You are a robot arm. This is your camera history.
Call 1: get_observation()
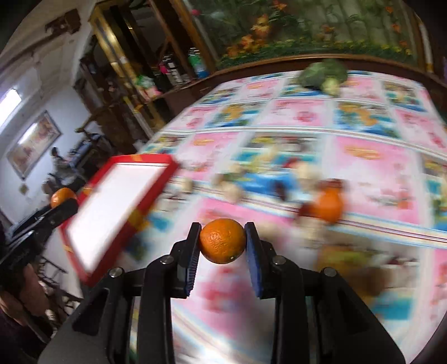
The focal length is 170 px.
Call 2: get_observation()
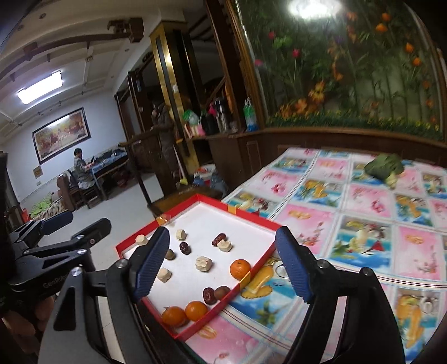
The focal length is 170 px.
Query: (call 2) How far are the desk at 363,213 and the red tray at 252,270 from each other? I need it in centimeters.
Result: Approx. 28.6 centimetres
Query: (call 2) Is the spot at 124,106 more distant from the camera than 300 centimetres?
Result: Yes
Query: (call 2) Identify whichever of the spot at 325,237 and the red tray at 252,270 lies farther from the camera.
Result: The spot at 325,237
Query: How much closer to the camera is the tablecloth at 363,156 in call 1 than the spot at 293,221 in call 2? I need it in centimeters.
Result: 18.0 centimetres
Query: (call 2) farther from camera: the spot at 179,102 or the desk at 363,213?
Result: The spot at 179,102
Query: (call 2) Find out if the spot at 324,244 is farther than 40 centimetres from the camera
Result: No
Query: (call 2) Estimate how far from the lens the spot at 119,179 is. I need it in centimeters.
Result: Approx. 370.0 centimetres
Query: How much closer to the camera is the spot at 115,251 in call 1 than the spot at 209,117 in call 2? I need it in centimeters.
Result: 157.1 centimetres
